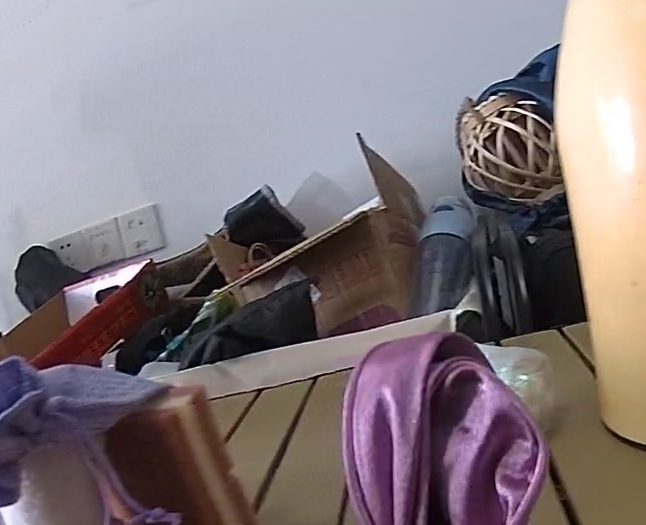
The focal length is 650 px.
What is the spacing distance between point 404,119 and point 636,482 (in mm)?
947

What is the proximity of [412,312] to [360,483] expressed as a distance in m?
0.633

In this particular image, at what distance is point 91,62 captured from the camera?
4.000ft

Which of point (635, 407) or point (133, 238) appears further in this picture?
point (133, 238)

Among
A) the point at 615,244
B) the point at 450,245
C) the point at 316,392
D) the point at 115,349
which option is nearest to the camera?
the point at 615,244

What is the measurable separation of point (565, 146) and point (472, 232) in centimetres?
44.5

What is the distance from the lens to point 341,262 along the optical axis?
2.643ft

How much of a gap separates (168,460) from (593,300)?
0.786 ft

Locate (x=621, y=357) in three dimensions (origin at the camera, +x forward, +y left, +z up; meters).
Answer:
(0.315, -0.157, -0.048)

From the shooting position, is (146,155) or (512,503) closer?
(512,503)

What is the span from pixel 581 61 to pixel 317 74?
901mm

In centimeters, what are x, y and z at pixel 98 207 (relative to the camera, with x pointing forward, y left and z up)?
(125.6, 45.3, 12.4)

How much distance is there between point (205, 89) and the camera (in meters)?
1.197

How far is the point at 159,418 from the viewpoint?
0.274 m

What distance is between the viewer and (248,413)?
579mm

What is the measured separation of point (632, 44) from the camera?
0.910 ft

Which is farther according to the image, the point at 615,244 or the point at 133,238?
the point at 133,238

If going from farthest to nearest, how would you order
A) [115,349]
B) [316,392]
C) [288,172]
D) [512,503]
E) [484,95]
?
[288,172] → [484,95] → [115,349] → [316,392] → [512,503]

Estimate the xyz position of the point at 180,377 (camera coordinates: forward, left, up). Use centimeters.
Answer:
(70.5, 16.1, -12.2)

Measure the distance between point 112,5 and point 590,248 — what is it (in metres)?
1.170

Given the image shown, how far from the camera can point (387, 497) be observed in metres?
0.113

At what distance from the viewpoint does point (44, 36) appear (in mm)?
1225

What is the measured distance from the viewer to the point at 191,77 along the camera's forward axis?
119.8 cm
